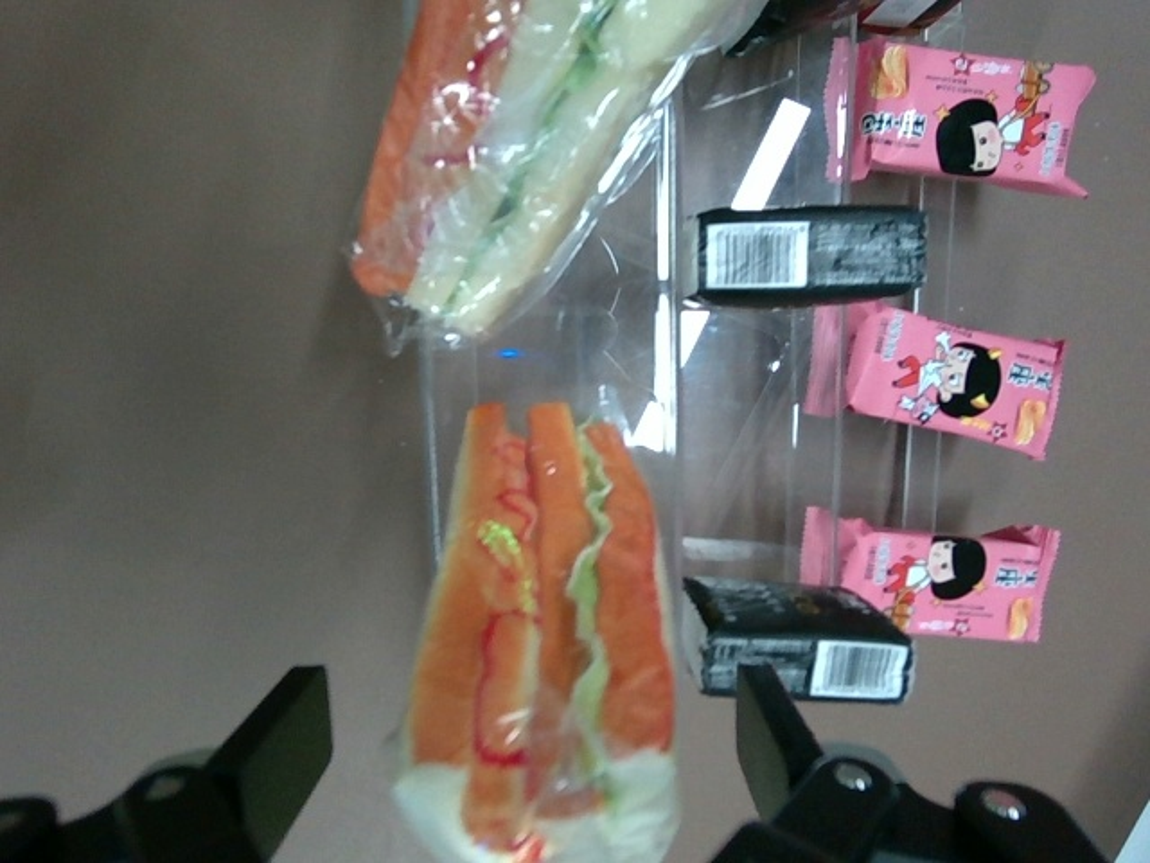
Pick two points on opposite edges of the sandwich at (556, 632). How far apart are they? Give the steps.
Actual span ≈ 4.7 cm
Endpoints: (423, 632), (667, 632)
Apparent span = 667 − 423 = 244 px
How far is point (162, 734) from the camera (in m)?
0.363
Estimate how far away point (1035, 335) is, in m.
0.378
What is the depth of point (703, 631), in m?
0.238
